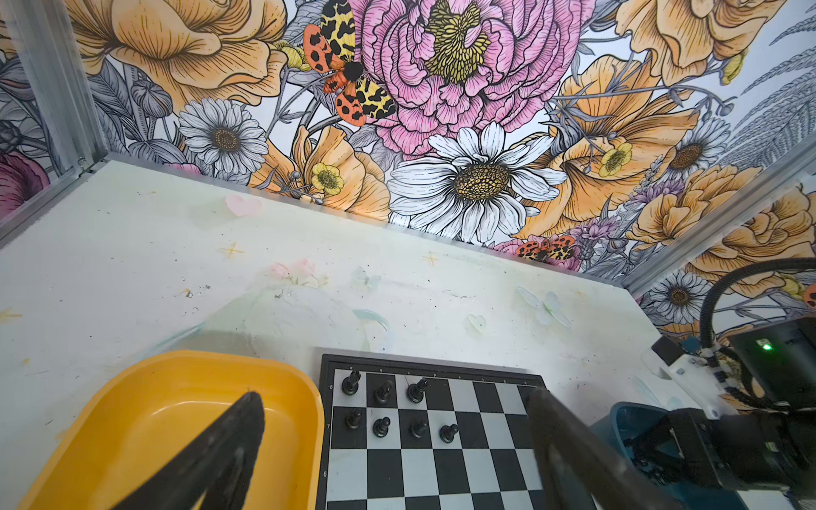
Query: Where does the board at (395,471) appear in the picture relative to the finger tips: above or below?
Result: below
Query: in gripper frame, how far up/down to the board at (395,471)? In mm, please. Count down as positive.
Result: 218
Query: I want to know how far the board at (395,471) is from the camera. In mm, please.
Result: 275
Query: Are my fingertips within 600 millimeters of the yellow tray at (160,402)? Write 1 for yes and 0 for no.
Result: 1
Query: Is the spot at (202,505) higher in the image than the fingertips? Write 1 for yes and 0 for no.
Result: 0
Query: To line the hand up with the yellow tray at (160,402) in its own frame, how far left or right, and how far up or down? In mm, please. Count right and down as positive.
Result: [-206, 139]
